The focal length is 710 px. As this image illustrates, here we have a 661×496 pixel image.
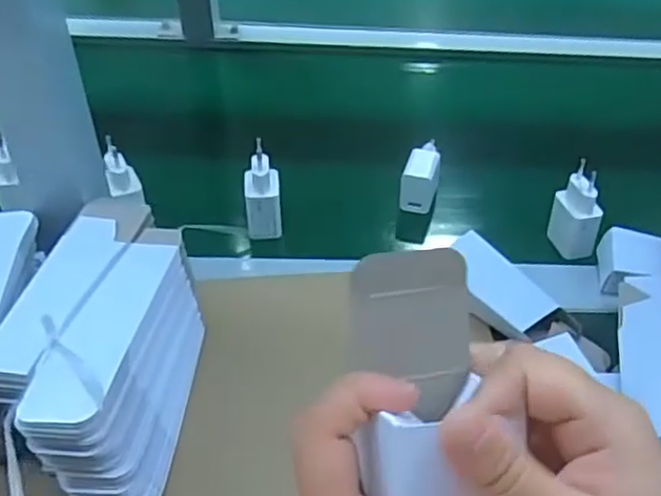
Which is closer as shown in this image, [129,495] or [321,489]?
[321,489]

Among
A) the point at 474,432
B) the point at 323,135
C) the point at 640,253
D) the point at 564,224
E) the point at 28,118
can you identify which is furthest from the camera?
the point at 323,135

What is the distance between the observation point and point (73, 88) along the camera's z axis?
0.464m

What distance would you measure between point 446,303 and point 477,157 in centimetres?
182.9

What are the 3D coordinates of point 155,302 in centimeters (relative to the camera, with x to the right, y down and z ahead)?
(-10.0, 3.1, 42.0)

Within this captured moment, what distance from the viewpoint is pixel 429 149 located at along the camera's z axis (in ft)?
2.107

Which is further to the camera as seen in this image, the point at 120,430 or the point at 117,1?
the point at 117,1

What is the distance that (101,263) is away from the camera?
438 mm

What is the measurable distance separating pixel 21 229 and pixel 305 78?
0.474m

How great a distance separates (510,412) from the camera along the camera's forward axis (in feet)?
0.694

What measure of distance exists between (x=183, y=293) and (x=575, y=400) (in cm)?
30.1

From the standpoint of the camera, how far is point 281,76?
2.859 ft

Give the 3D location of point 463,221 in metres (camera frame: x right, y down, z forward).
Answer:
(0.397, -0.080, 2.069)

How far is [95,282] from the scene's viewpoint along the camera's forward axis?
0.426 metres

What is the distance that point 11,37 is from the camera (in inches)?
16.52

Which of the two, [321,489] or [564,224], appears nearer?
[321,489]

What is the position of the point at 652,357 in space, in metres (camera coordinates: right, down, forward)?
(0.188, 0.064, 0.399)

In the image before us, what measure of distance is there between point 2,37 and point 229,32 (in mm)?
491

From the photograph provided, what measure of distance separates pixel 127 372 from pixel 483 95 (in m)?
1.706

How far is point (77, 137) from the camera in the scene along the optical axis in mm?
478

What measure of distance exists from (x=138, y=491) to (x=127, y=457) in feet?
0.067

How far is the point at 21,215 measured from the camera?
48.6cm

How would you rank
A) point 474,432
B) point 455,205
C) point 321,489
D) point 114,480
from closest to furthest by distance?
1. point 474,432
2. point 321,489
3. point 114,480
4. point 455,205
